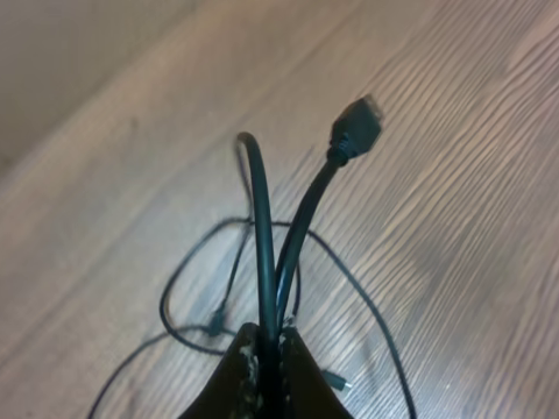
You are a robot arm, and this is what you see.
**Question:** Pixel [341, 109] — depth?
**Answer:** 461 millimeters

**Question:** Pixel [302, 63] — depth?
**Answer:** 482 millimeters

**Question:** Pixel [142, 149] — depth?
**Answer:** 441 millimeters

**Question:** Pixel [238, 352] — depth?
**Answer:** 76 millimeters

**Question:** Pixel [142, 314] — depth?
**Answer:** 382 millimeters

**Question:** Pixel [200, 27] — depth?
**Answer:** 498 millimeters

